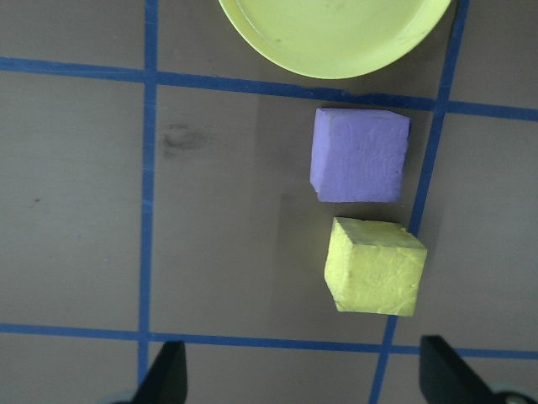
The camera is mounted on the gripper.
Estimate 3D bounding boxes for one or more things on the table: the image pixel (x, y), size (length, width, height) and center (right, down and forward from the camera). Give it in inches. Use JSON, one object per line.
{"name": "purple cube", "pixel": [358, 155], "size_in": [2.5, 2.4, 2.3], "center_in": [2.5, -1.5, 11.7]}
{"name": "yellow cube", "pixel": [372, 267], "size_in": [2.5, 2.4, 2.4], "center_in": [3.3, 1.9, 12.8]}

